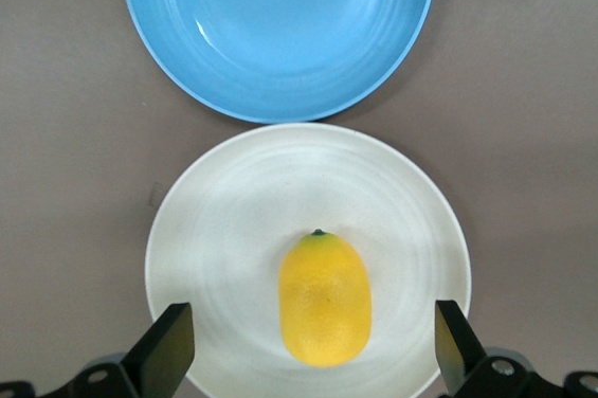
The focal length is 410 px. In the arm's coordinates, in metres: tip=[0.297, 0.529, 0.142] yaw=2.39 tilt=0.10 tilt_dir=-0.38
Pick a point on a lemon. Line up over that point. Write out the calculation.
Lemon: at (323, 284)
Where the gripper would land: (341, 215)
Error right in the image ≈ -0.007 m
Error up in the image ≈ -0.027 m
Image right, in the arm's axes = (cos(yaw), sin(yaw)) = (cos(2.39), sin(2.39)) = (-0.731, 0.683)
Image up, in the arm's axes = (-sin(yaw), cos(yaw)) = (-0.683, -0.731)
Move = error right × image right + error up × image up = -0.007 × (-0.731, 0.683) + (-0.027) × (-0.683, -0.731) = (0.024, 0.015) m
Goal = tip + move = (0.297, 0.529) + (0.024, 0.015) = (0.321, 0.544) m
Length of the move = √(0.024² + 0.015²) = 0.028 m
Lined up before moving (within 0.02 m)? 0.028 ≥ 0.02, so no
